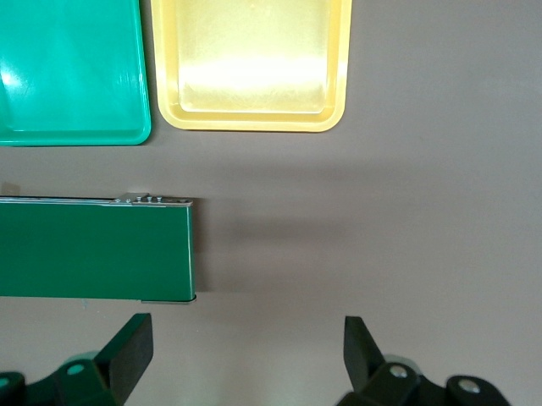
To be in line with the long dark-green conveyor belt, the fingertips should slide 24.6 centimeters left.
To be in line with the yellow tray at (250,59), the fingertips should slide 1.9 centimeters left.
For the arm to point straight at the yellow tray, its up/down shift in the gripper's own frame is 23.1 centimeters up.
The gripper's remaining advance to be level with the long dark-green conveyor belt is 31.1 centimeters.
